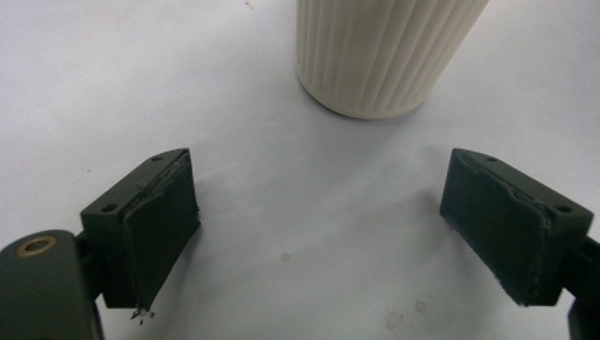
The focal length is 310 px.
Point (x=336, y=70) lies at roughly 10 cm from the camera.
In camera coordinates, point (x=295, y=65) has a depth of 13 cm.
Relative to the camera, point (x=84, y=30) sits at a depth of 13 cm.
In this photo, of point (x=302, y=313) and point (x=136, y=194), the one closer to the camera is point (x=136, y=194).
